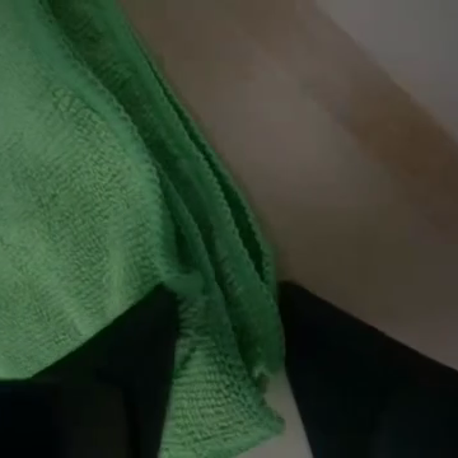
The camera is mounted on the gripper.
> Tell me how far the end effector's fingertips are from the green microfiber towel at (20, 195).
0.07 meters.
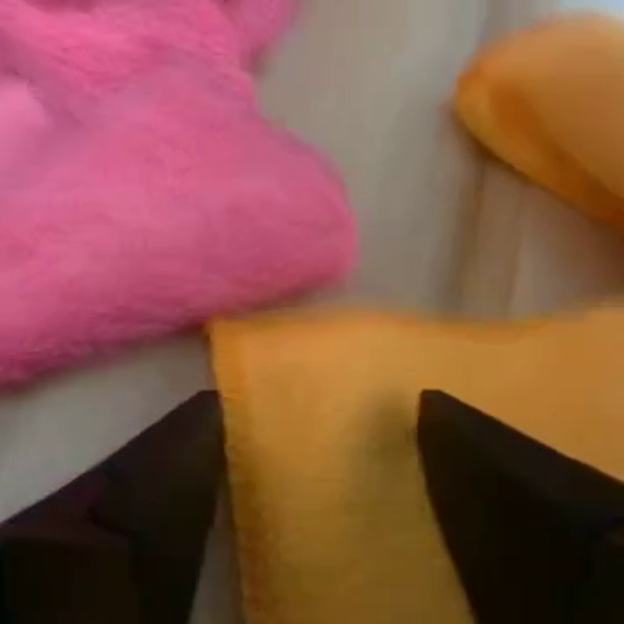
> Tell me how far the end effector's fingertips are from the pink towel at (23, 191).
0.07 meters.
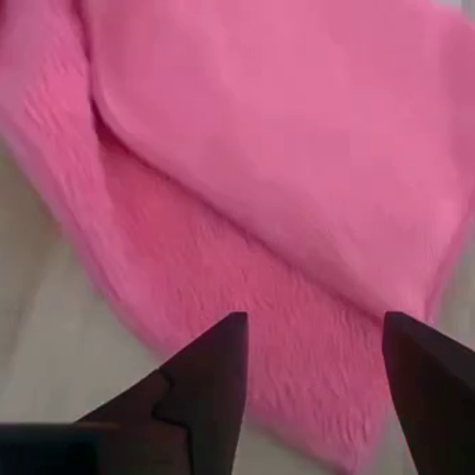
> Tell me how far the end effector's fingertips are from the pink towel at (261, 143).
0.07 meters.
